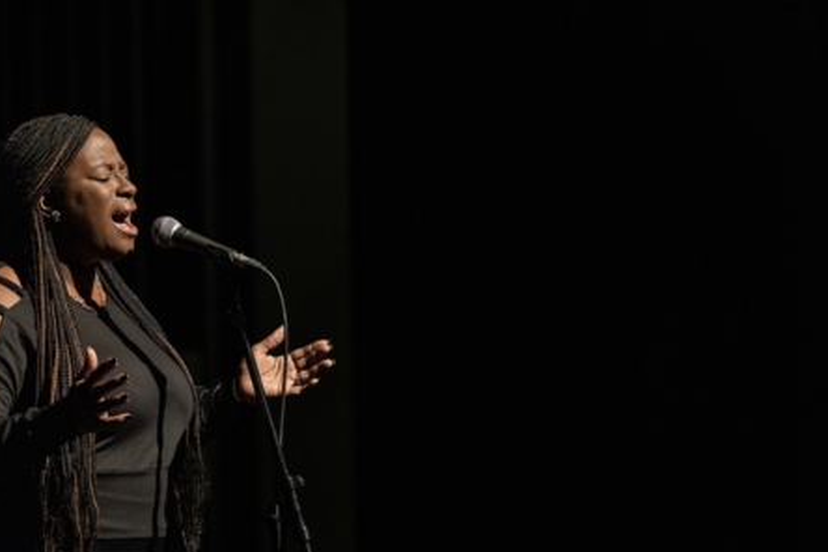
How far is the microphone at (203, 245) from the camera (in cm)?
641.4
